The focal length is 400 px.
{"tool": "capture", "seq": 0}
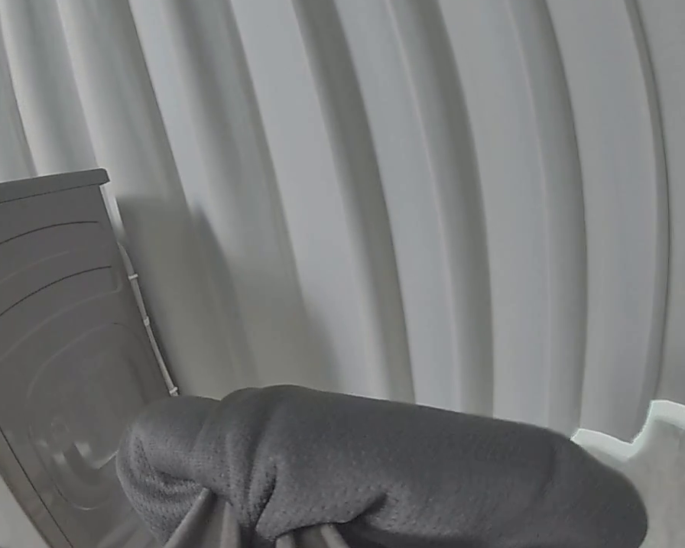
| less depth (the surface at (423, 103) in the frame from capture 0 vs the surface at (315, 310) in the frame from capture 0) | The surface at (423, 103) in the frame from capture 0. |
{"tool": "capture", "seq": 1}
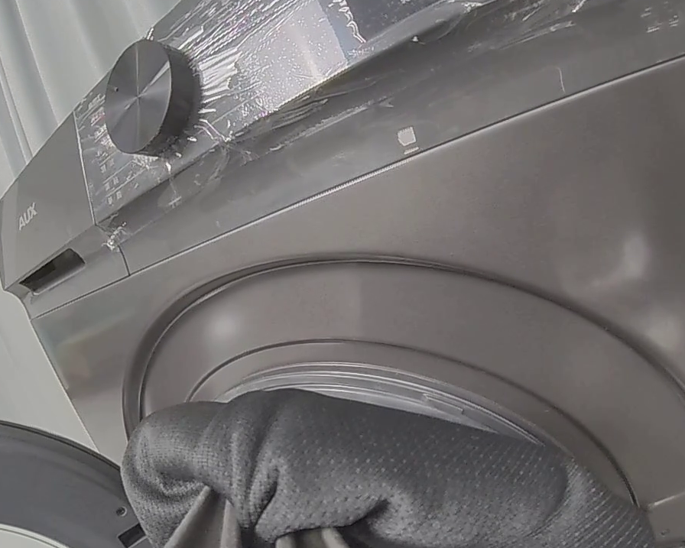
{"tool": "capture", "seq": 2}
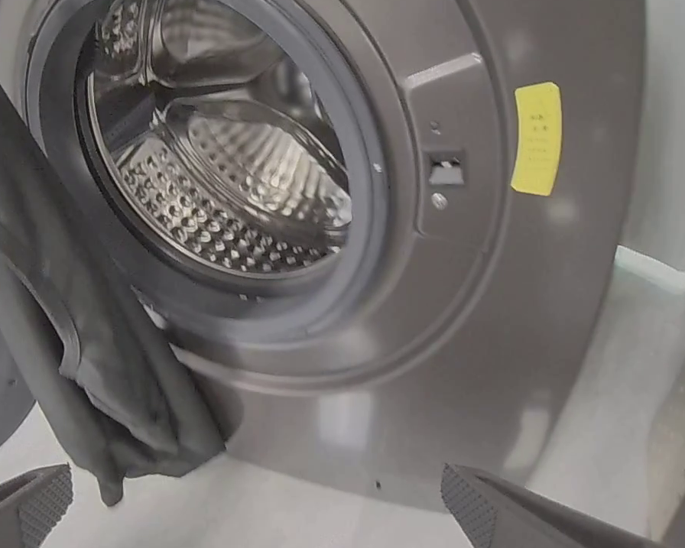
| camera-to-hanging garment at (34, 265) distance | 8.1 inches. |
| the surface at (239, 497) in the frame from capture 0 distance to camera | 2.8 inches. |
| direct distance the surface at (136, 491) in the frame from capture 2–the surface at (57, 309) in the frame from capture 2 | 18.6 inches. |
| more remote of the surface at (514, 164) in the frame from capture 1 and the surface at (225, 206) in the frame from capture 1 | The surface at (225, 206) in the frame from capture 1. |
